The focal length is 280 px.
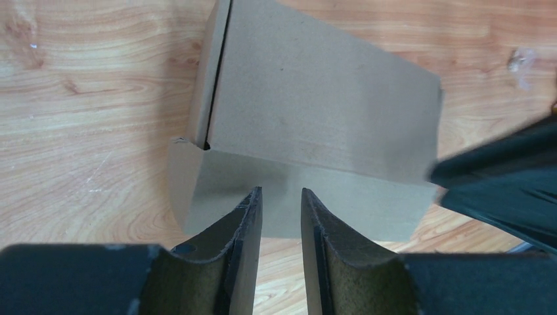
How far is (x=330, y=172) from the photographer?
0.167m

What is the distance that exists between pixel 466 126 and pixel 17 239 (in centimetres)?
41.0

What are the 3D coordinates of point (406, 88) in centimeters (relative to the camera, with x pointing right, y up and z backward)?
(8.7, 5.1, -20.0)

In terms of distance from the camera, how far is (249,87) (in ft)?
0.482

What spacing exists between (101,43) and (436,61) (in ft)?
0.989

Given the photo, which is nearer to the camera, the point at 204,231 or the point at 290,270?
the point at 204,231

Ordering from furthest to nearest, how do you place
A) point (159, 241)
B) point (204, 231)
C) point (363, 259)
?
1. point (159, 241)
2. point (204, 231)
3. point (363, 259)

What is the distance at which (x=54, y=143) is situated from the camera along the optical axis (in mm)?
162

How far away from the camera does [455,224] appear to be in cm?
33.6

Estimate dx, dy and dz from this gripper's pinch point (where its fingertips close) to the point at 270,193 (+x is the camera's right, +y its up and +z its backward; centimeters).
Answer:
(-0.6, -0.1, -0.7)

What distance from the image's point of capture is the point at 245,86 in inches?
5.75

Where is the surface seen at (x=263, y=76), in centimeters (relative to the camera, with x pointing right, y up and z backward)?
(-1.1, 4.5, -15.1)

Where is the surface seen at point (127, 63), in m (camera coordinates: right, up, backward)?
(-0.097, 0.060, -0.175)

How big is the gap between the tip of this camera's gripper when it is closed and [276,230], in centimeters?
3.0

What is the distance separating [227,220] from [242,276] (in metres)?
0.025

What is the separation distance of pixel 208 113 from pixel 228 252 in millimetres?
89

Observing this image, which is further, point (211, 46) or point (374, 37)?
point (374, 37)

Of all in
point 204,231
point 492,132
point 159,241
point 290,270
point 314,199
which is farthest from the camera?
point 492,132

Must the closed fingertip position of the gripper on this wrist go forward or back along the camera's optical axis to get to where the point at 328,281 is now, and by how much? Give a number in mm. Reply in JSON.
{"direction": "back", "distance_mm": 85}

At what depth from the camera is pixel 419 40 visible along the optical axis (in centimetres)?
28.3

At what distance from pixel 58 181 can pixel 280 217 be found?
13.1 centimetres

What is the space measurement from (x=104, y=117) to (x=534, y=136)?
0.766ft

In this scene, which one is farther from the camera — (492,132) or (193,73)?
(492,132)

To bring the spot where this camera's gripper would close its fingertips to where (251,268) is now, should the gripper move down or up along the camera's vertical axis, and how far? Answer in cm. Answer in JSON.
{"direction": "down", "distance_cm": 2.0}

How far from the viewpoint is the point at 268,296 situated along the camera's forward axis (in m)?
0.233

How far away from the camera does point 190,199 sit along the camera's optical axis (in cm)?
14.4

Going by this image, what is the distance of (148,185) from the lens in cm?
18.6
